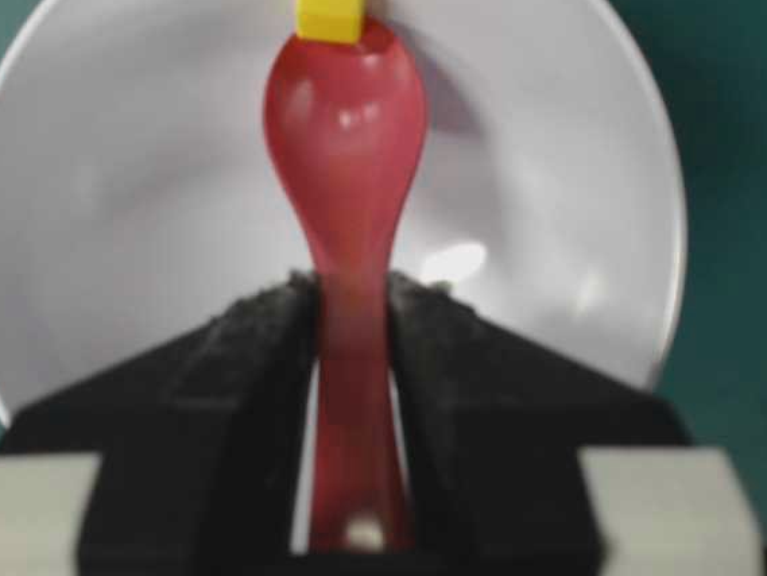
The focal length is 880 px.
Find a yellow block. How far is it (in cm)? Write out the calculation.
Location: (329, 8)
Opposite edges: (295, 5), (363, 13)
Size in pixels = sqrt((363 - 295)^2 + (13 - 5)^2) = 68 px
Actual size ≈ 1.5 cm
Depth = focal length * actual size / size in pixels = 880 * 1.5 / 68 = 19.4 cm
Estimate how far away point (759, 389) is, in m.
0.236
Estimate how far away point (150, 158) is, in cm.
21.9
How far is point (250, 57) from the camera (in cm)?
21.9
